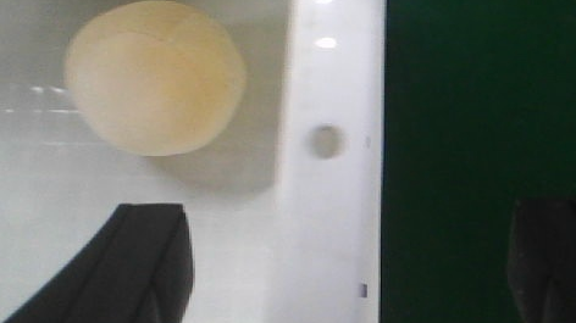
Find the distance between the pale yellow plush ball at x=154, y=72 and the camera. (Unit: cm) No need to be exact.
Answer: About 27 cm from the camera.
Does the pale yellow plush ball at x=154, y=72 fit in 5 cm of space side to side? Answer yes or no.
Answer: No.
